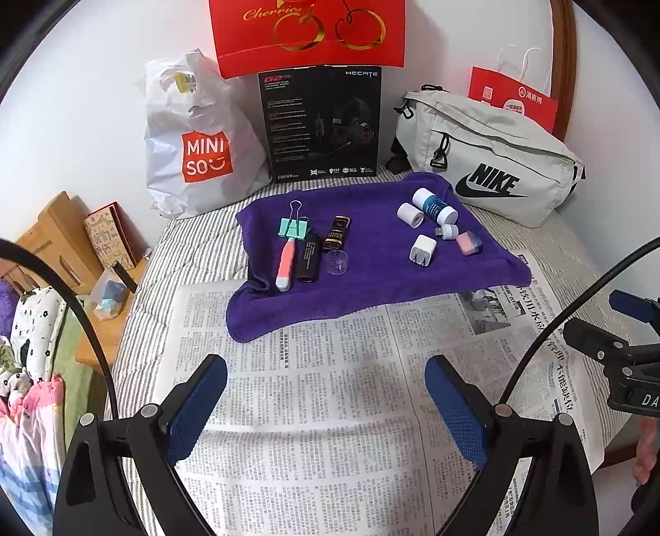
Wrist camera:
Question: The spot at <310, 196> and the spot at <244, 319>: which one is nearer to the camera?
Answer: The spot at <244, 319>

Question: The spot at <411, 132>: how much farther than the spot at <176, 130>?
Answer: Approx. 0.116 meters

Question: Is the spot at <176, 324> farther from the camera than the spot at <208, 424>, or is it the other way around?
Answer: The spot at <176, 324>

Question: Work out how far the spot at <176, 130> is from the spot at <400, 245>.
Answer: Approx. 0.395 meters

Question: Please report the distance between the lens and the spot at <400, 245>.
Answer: Approx. 0.342 meters

